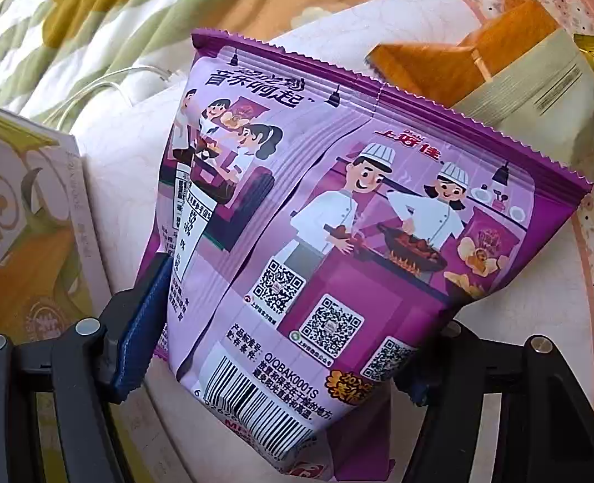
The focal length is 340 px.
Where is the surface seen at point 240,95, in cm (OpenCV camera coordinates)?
(-1.7, -4.4, 9.6)

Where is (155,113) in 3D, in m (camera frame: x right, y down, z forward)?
(-0.083, -0.073, 0.176)

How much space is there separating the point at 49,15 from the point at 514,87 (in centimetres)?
67.7

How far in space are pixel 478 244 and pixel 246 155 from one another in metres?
0.06

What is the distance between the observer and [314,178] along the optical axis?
0.08 m

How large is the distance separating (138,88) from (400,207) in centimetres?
38.4

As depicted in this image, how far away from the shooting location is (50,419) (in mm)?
95

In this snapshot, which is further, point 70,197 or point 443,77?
point 70,197

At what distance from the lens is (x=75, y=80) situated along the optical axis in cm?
37.4

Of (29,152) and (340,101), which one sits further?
(29,152)

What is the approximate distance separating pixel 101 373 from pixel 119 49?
0.45m

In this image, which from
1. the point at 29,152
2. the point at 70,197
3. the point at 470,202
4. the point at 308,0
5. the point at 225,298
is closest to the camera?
the point at 470,202

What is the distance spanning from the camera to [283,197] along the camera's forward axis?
0.276ft

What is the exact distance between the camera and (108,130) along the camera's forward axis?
0.18 m

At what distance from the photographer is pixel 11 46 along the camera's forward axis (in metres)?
0.40

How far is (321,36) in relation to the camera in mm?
166

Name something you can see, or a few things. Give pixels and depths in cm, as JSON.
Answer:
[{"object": "orange-and-cream packet", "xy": [514, 94], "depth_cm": 9.6}]

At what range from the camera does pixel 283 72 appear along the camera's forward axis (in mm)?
93
